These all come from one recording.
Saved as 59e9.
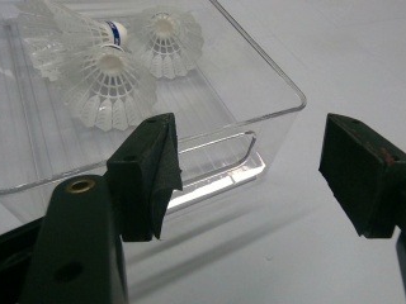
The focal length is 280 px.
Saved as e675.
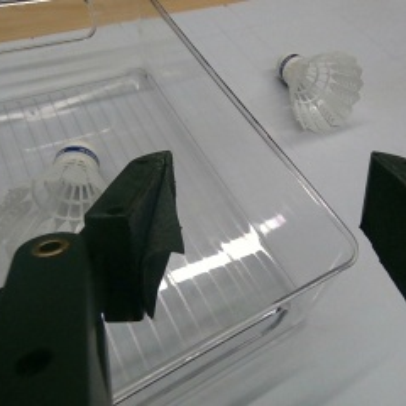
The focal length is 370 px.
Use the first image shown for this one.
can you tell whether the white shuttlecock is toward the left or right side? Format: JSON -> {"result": "left"}
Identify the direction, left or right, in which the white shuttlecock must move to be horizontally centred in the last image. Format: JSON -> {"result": "left"}
